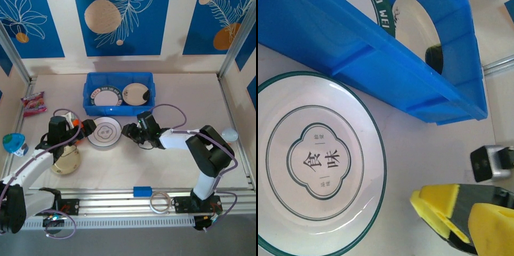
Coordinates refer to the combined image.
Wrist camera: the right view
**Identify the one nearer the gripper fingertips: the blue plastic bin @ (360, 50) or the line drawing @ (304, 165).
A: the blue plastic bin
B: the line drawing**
B

